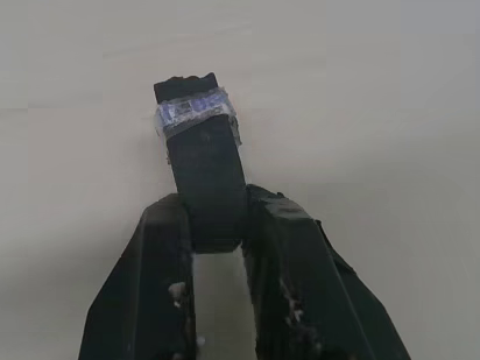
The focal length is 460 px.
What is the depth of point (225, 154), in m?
0.09
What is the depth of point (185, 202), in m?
0.09
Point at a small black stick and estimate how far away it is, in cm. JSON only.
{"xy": [199, 147], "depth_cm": 9.5}
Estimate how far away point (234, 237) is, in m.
0.09
